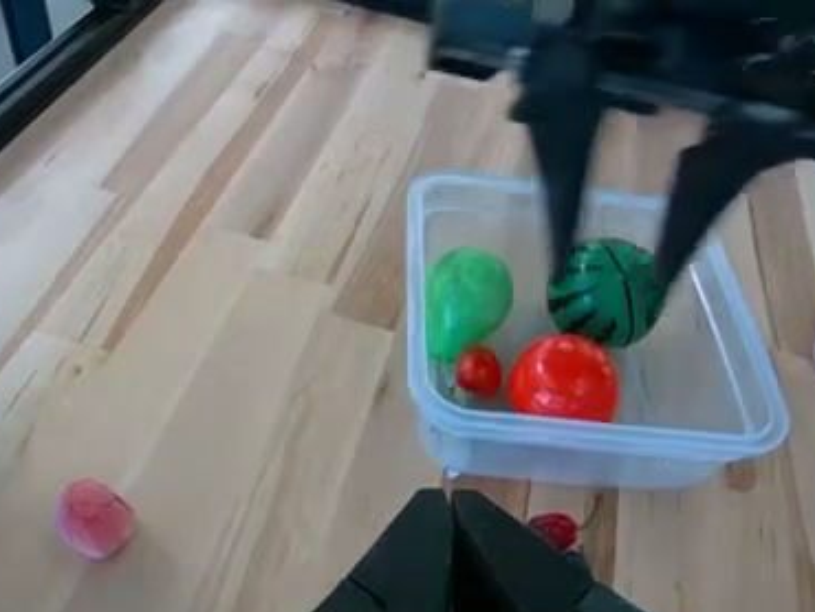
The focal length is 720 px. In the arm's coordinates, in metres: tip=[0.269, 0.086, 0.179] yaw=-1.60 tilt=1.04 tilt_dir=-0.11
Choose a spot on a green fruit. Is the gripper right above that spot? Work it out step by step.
Green fruit: at (465, 296)
Going straight down, the gripper lands: below the picture
Error right in the picture ≈ 0.045 m
Error up in the picture ≈ 0.221 m
Picture right, in the arm's axes = (cos(yaw), sin(yaw)) = (cos(-1.60), sin(-1.60)) = (-0.029, -1.000)
Picture up, in the arm's axes = (-sin(yaw), cos(yaw)) = (1.000, -0.029)
Move = error right × picture right + error up × picture up = 0.045 × (-0.029, -1.000) + 0.221 × (1.000, -0.029) = (0.220, -0.051) m
Goal = tip + move = (0.269, 0.086) + (0.220, -0.051) = (0.489, 0.035) m
Distance to move = √(0.220² + (-0.051)²) = 0.226 m
Lined up (within 0.02 m)? 0.226 ≥ 0.02, so no
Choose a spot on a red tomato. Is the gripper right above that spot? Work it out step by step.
Red tomato: at (560, 377)
Going straight down, the gripper lands: below the picture
Error right in the picture ≈ 0.087 m
Error up in the picture ≈ 0.170 m
Picture right, in the arm's axes = (cos(yaw), sin(yaw)) = (cos(-1.60), sin(-1.60)) = (-0.029, -1.000)
Picture up, in the arm's axes = (-sin(yaw), cos(yaw)) = (1.000, -0.029)
Move = error right × picture right + error up × picture up = 0.087 × (-0.029, -1.000) + 0.170 × (1.000, -0.029) = (0.167, -0.092) m
Goal = tip + move = (0.269, 0.086) + (0.167, -0.092) = (0.436, -0.006) m
Distance to move = √(0.167² + (-0.092)²) = 0.191 m
Lined up (within 0.02 m)? 0.191 ≥ 0.02, so no
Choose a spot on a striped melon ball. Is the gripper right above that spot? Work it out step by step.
Striped melon ball: at (604, 287)
Going straight down, the gripper lands: below the picture
Error right in the picture ≈ 0.114 m
Error up in the picture ≈ 0.224 m
Picture right, in the arm's axes = (cos(yaw), sin(yaw)) = (cos(-1.60), sin(-1.60)) = (-0.029, -1.000)
Picture up, in the arm's axes = (-sin(yaw), cos(yaw)) = (1.000, -0.029)
Move = error right × picture right + error up × picture up = 0.114 × (-0.029, -1.000) + 0.224 × (1.000, -0.029) = (0.221, -0.120) m
Goal = tip + move = (0.269, 0.086) + (0.221, -0.120) = (0.490, -0.034) m
Distance to move = √(0.221² + (-0.120)²) = 0.251 m
Lined up (within 0.02 m)? 0.251 ≥ 0.02, so no
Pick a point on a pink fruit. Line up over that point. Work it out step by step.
Pink fruit: at (93, 522)
Going straight down, the gripper lands: below the picture
Error right in the picture ≈ -0.112 m
Error up in the picture ≈ 0.091 m
Picture right, in the arm's axes = (cos(yaw), sin(yaw)) = (cos(-1.60), sin(-1.60)) = (-0.029, -1.000)
Picture up, in the arm's axes = (-sin(yaw), cos(yaw)) = (1.000, -0.029)
Move = error right × picture right + error up × picture up = -0.112 × (-0.029, -1.000) + 0.091 × (1.000, -0.029) = (0.094, 0.109) m
Goal = tip + move = (0.269, 0.086) + (0.094, 0.109) = (0.363, 0.195) m
Distance to move = √(0.094² + 0.109²) = 0.144 m
Lined up before the move (within 0.02 m)? 0.144 ≥ 0.02, so no
